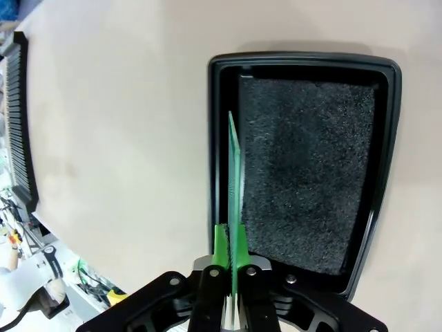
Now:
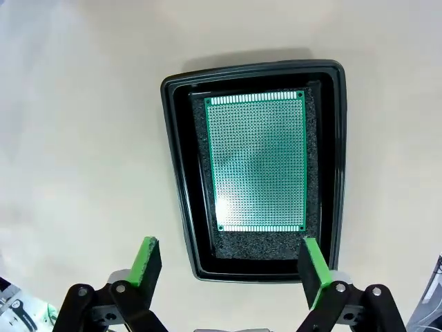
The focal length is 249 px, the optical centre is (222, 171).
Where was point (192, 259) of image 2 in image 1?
[212, 244]
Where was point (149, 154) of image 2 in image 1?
[193, 131]
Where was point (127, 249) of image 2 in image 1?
[157, 220]
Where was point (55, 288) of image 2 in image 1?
[86, 243]
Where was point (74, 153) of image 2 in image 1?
[125, 119]
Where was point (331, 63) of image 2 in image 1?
[389, 63]
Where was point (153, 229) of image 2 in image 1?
[185, 206]
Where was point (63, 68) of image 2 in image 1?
[125, 37]
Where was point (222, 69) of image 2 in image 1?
[270, 53]
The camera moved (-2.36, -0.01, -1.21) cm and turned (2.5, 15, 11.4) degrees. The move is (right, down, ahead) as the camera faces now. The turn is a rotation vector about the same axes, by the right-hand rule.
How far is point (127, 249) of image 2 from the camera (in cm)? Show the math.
Match in image 1: (157, 220)
Lens distortion: too large to triangulate
Depth ≈ 28.0 cm
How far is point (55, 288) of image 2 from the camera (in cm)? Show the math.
Match in image 1: (86, 243)
Lens distortion: too large to triangulate
Depth ≈ 36.3 cm
